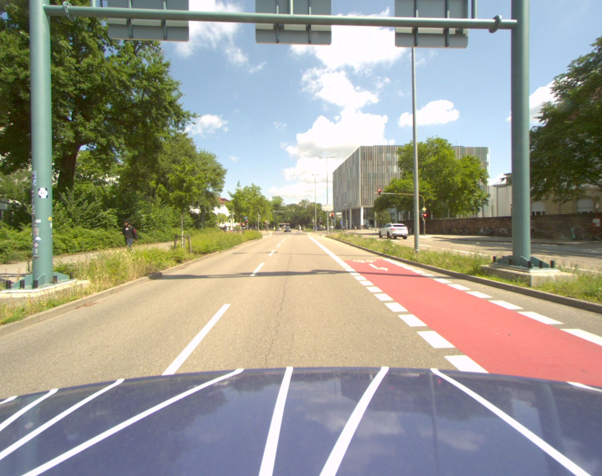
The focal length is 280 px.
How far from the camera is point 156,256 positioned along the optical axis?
1022 centimetres

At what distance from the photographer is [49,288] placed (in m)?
5.79

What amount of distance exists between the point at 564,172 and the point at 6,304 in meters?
31.9

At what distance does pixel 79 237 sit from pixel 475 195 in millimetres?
51332

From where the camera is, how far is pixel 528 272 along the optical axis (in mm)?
6388

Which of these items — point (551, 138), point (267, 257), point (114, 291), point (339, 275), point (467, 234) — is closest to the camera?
point (114, 291)

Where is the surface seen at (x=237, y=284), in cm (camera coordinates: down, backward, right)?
(133, -813, -187)

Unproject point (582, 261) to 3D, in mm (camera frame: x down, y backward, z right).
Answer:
(1027, -13122, 12446)

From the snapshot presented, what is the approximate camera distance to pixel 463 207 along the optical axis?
4625 cm

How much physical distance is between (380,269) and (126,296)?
772cm

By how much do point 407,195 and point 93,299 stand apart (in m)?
42.8

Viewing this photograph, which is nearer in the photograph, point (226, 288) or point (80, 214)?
point (226, 288)

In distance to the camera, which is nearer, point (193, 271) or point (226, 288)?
point (226, 288)

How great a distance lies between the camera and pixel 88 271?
7731mm

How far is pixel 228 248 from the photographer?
18.0 m

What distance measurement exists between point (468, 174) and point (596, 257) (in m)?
30.1

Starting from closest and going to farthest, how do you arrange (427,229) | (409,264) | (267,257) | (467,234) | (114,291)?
(114,291)
(409,264)
(267,257)
(467,234)
(427,229)

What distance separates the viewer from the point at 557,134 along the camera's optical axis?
22.7 m

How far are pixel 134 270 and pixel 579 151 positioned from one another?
2929 centimetres

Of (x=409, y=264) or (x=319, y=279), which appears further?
(x=409, y=264)

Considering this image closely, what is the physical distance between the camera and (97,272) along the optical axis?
24.8 ft

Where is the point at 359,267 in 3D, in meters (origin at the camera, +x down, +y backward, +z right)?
(1.07, -10.52, 2.09)

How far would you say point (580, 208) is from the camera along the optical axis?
1553 inches
